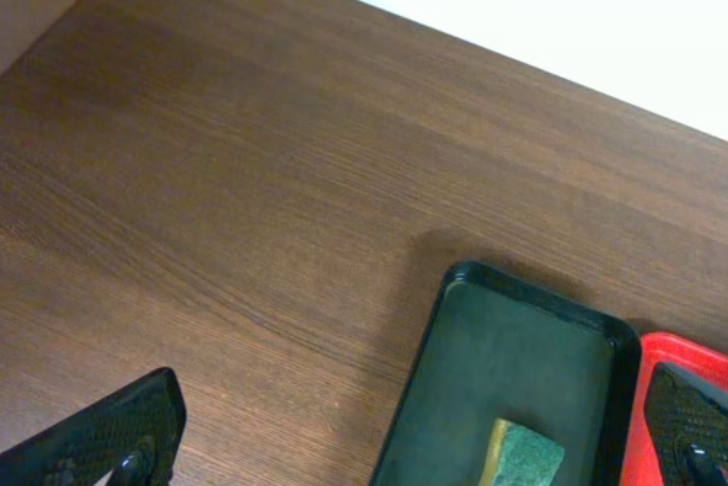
Gripper needs to face the sponge. What's the shift across and up/down (centimeters)? Just the number. Use signs: + is right and up. [+8.6, -26.5]
How far in front of the end effector tip, along its axis, is the sponge (centimeters)? Just the number. 19.0
Which way is the black tray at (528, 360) from the fingertips, left or right, and how far (centimeters)? Just the number. Use signs: + is right. +10.0
